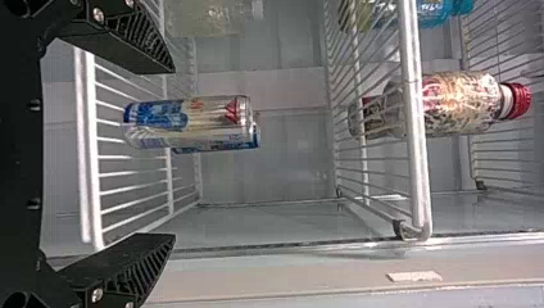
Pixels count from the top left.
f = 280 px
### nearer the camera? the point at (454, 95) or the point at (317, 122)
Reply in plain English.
The nearer one is the point at (454, 95).

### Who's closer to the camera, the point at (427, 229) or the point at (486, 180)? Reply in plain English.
I'd say the point at (427, 229).

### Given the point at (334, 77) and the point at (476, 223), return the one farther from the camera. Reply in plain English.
The point at (334, 77) is deeper.

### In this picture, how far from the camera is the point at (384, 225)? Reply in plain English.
I'd estimate 0.34 metres.

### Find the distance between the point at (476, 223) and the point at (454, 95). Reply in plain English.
It comes to 0.15 metres.

